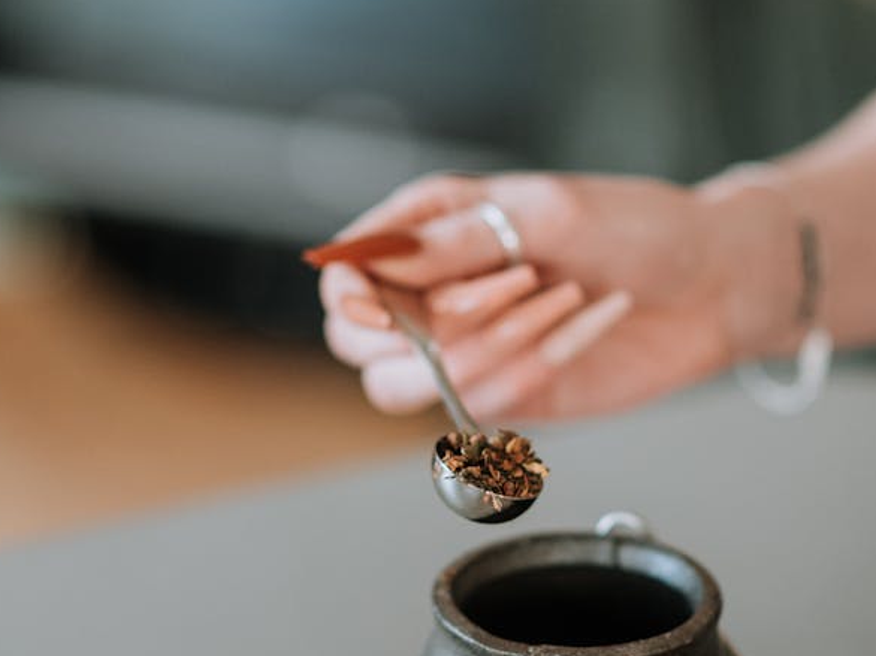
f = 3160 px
Range to the silver bracelet (millimeters)? 957 mm
Next: overall length of the silver bracelet. (in millimeters) 78 mm
